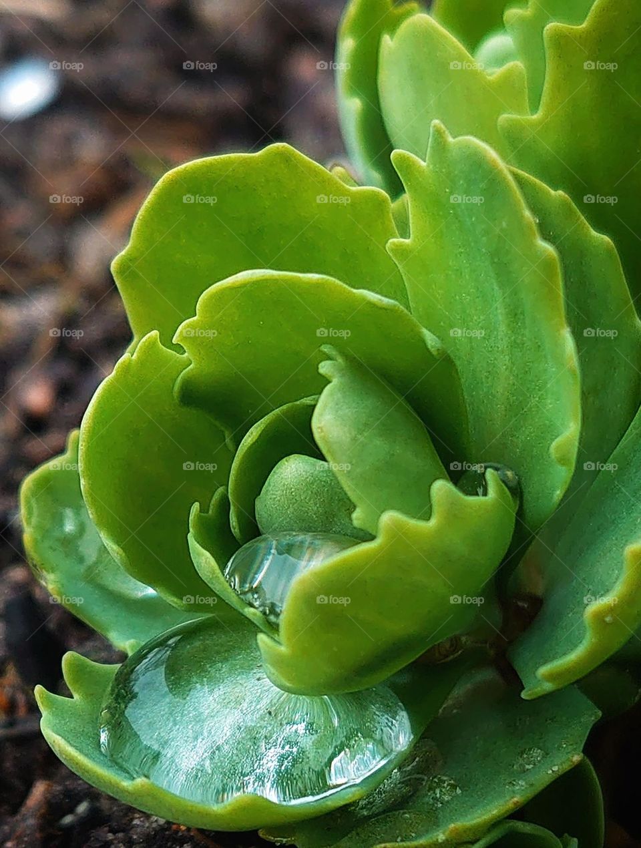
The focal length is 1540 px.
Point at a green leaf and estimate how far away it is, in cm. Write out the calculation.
Location: (185, 685)
Opposite edges: (43, 719), (418, 732)
Apparent span = sqrt((418 - 43)^2 + (732 - 719)^2) = 375 px
Real span ≈ 1.3 cm
Distance = focal length * real span / apparent span = 1540 * 1.3 / 375 = 5.3 cm
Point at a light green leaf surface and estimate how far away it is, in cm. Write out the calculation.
Location: (493, 313)
Opposite edges: (436, 126), (551, 513)
Apparent span = sqrt((551 - 436)^2 + (513 - 126)^2) = 404 px
Real span ≈ 1.4 cm
Distance = focal length * real span / apparent span = 1540 * 1.4 / 404 = 5.3 cm
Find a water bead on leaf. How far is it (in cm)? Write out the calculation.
Location: (240, 726)
Opposite edges: (105, 703), (405, 749)
Apparent span = sqrt((405 - 105)^2 + (749 - 703)^2) = 304 px
Real span ≈ 1.1 cm
Distance = focal length * real span / apparent span = 1540 * 1.1 / 304 = 5.6 cm
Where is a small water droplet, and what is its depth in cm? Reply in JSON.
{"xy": [277, 566], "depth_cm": 5.1}
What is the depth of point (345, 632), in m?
0.049
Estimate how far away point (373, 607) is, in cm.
4.9
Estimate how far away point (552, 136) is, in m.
0.058
